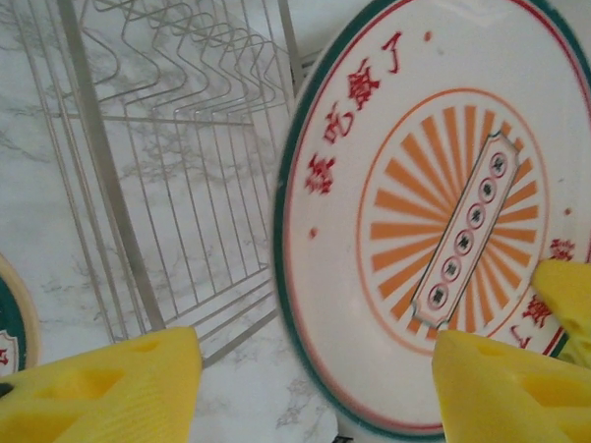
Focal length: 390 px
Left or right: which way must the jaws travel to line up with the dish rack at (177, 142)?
Left, no doubt.
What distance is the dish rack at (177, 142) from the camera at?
44.0 centimeters or so.
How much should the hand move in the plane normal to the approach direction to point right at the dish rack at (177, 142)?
It's 16.3 centimeters left and 5.8 centimeters down in the gripper's frame.
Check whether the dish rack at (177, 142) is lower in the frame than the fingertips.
No.
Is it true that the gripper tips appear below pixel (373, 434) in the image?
No.
